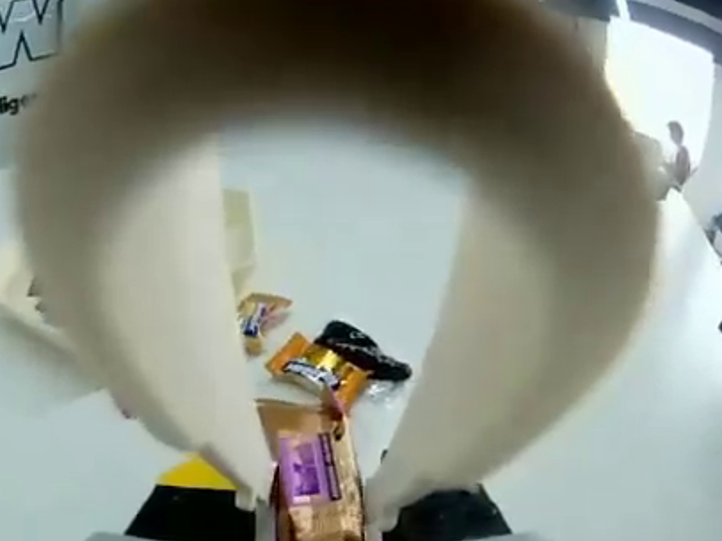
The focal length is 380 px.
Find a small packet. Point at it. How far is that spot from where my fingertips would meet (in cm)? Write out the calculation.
Where the fingertips would meet: pixel (308, 432), depth ≈ 12.4 cm
Small packet: pixel (310, 365), depth ≈ 16.2 cm
Forward = object depth − fingertip depth = 16.2 − 12.4 = 3.8 cm
Right of the fingertips ≈ 0.0 cm
Down from the fingertips ≈ -1.6 cm
Straight-line distance = √(forward² + right² + down²) = √(3.8² + 0.0² + (-1.6)²) = 4.1 cm
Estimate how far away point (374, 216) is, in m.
0.34
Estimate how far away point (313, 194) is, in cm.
38.4
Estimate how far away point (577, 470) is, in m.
0.12
